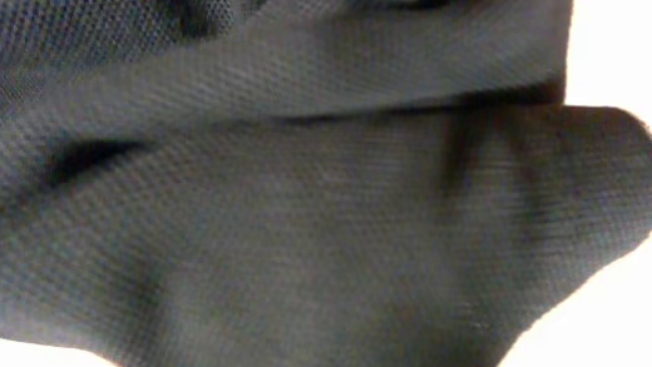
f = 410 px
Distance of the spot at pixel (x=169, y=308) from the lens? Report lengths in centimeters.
About 6.6 cm.
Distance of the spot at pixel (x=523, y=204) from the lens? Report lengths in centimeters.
About 5.7 cm.
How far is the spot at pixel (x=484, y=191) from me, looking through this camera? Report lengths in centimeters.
About 5.8 cm.
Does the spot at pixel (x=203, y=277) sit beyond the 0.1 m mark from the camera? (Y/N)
N.
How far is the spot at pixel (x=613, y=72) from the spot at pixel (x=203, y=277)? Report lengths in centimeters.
About 10.2 cm.
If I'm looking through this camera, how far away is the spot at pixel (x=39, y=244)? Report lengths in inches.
About 2.3 in.
